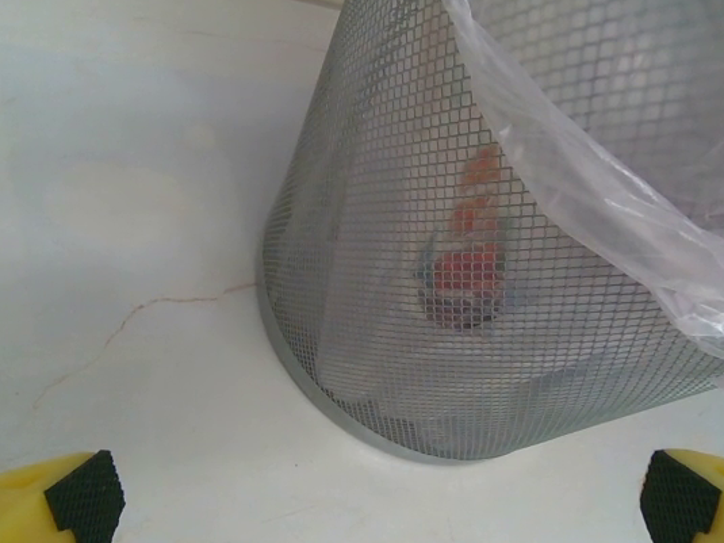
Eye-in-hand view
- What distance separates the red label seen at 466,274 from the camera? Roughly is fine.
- 17 centimetres
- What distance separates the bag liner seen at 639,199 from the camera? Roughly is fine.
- 11 centimetres
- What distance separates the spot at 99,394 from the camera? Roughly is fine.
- 23 centimetres
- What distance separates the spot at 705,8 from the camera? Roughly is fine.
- 9 centimetres
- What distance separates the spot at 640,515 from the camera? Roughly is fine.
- 32 centimetres
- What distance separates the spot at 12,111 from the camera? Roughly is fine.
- 29 centimetres
